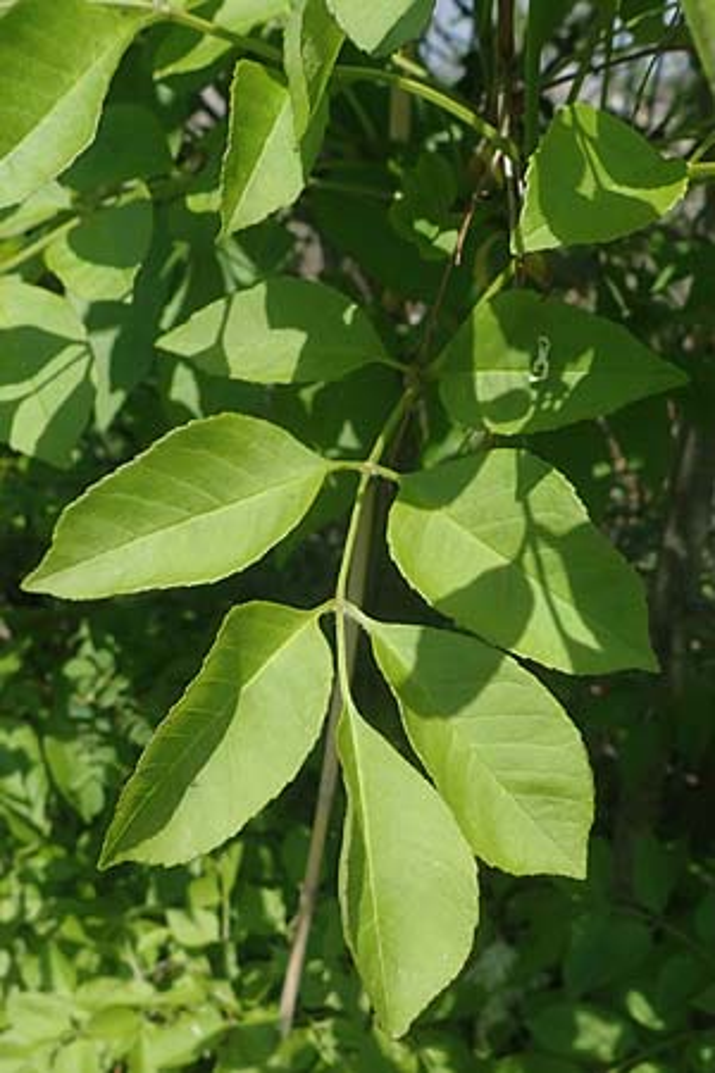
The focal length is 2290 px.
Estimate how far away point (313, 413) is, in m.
0.676
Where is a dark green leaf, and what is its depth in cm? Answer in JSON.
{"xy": [594, 182], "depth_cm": 47.9}
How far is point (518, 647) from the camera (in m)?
0.491
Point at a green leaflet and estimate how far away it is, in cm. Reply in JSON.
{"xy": [401, 878], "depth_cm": 48.2}
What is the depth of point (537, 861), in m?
0.486
